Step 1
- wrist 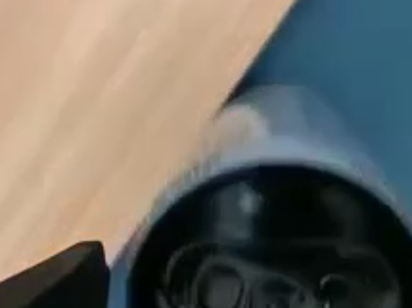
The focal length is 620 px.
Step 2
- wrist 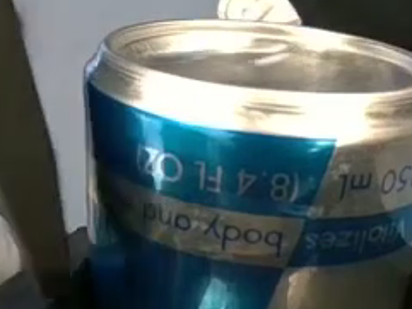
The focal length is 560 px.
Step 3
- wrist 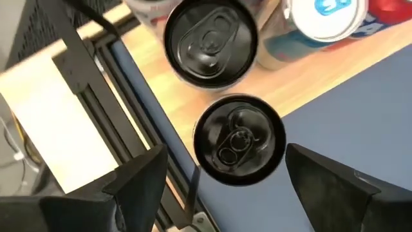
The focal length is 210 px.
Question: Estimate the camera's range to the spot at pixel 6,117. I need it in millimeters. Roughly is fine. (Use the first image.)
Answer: 212

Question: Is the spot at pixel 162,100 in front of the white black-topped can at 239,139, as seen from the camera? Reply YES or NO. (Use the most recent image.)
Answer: NO.

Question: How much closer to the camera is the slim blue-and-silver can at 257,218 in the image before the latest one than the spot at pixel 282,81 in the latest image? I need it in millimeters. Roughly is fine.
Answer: 204

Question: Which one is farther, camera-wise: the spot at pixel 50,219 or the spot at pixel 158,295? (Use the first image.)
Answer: spot at pixel 50,219

